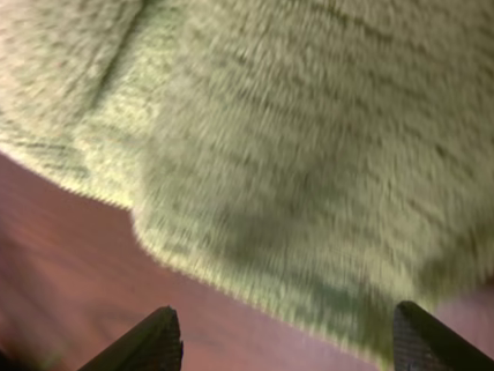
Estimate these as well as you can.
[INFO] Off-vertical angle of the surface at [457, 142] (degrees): 89
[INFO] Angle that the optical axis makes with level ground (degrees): 47
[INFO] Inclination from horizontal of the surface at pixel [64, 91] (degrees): 48
